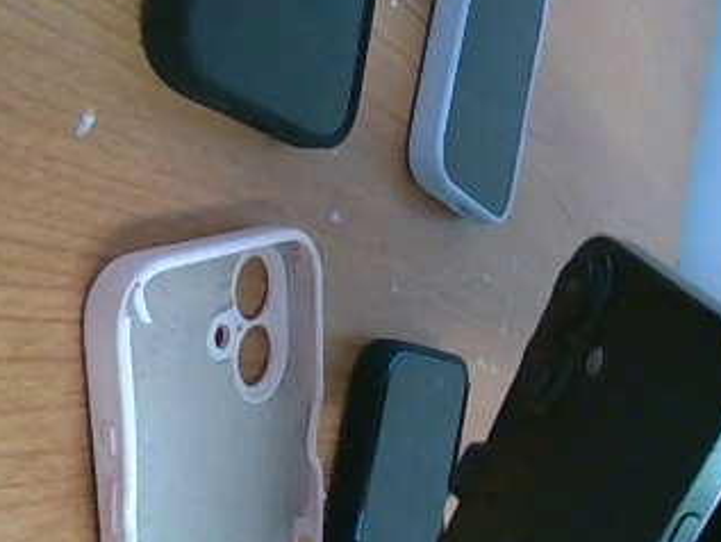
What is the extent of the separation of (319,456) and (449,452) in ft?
0.252

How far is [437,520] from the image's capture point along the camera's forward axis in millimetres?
330

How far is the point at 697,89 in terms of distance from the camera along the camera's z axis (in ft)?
2.547

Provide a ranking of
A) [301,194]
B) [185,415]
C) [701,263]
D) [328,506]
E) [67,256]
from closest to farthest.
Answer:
[67,256] → [185,415] → [301,194] → [328,506] → [701,263]

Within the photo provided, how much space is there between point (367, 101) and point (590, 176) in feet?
0.865

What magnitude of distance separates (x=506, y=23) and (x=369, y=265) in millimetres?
109

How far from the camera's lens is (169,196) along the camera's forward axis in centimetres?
19.4

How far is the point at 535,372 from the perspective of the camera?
18.5 cm

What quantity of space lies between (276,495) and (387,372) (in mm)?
57

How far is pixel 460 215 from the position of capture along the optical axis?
347 mm

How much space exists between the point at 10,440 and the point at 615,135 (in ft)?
1.493

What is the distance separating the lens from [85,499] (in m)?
0.179

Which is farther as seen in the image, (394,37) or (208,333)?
(394,37)

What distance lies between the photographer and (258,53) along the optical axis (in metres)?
0.201

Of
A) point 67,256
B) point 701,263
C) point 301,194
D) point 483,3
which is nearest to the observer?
point 67,256

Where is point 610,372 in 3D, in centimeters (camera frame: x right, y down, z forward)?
(4.4, 1.8, 16.6)

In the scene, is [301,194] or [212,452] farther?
[301,194]

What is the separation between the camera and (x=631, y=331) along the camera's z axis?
0.165 metres

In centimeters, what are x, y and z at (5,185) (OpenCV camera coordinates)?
(-6.3, -1.5, 15.4)

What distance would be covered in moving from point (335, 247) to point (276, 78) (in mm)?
68

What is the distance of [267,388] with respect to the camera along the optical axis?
0.234m

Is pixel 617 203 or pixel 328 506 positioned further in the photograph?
pixel 617 203

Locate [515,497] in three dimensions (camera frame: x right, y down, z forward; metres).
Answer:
(0.031, 0.046, 0.182)
